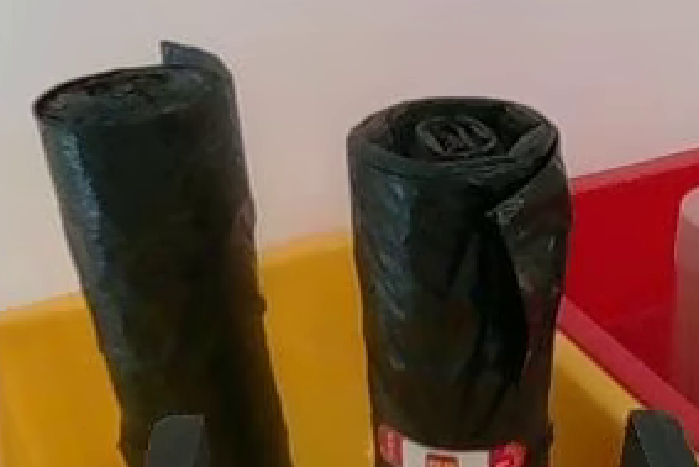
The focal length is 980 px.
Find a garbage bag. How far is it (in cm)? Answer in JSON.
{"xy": [458, 327], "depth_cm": 21.4}
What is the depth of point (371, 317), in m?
0.23
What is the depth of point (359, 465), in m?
0.38
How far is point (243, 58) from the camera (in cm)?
38.8
